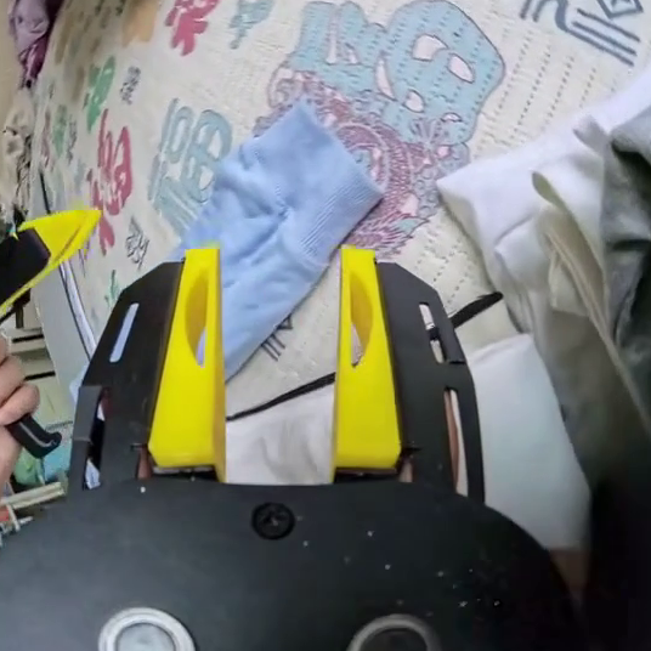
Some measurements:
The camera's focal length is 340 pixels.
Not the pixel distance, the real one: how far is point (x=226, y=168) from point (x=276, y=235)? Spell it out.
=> Ten centimetres.
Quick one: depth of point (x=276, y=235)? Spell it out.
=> Thirty centimetres.
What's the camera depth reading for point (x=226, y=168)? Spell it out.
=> Thirty-one centimetres.
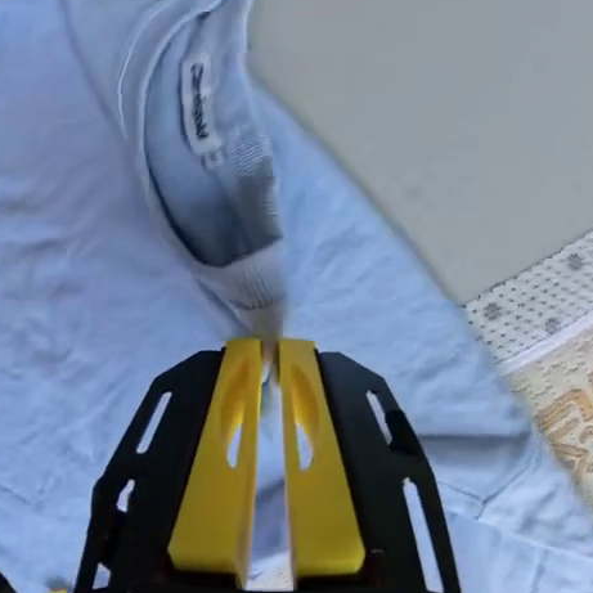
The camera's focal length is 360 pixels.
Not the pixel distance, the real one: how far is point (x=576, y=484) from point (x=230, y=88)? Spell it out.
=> Thirty-six centimetres.
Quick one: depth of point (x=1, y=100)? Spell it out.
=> Twenty-five centimetres.
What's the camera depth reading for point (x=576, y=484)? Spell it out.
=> Twenty centimetres.
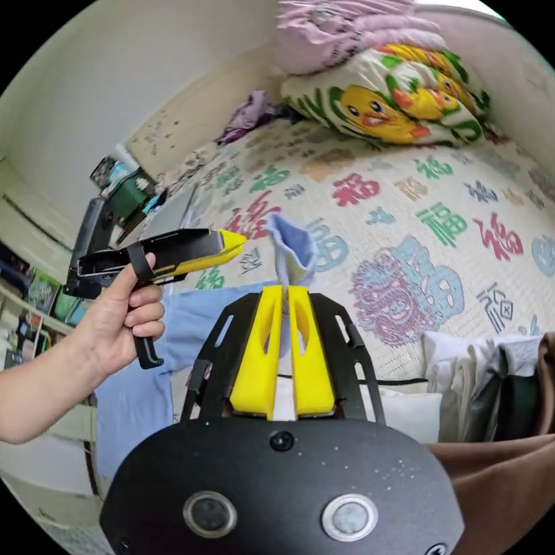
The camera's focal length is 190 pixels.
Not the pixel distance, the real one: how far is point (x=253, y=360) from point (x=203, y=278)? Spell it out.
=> Sixty centimetres.
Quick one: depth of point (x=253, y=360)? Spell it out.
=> Seven centimetres.
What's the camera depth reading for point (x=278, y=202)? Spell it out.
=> Sixty-five centimetres.
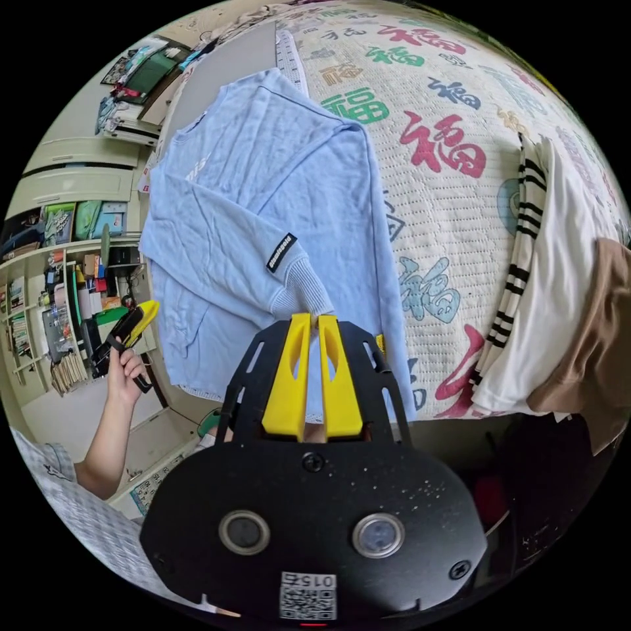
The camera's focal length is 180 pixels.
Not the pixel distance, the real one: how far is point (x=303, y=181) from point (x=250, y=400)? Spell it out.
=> Twenty-eight centimetres.
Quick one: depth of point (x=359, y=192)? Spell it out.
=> Twenty-one centimetres.
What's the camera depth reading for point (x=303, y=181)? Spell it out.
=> Twenty-two centimetres.
